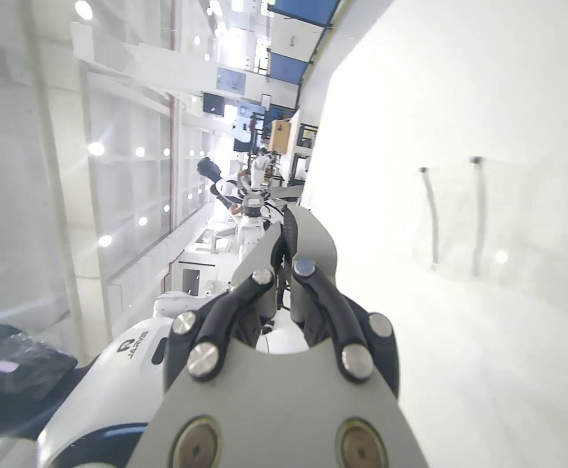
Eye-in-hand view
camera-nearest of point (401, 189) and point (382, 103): point (401, 189)
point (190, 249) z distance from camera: 19.5 feet
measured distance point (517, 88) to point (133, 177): 18.2 feet
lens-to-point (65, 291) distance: 12.3 feet
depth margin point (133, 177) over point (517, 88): 13.7 feet
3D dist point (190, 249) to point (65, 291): 8.6 feet
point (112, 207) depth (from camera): 13.2 feet
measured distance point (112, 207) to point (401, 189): 17.3 feet
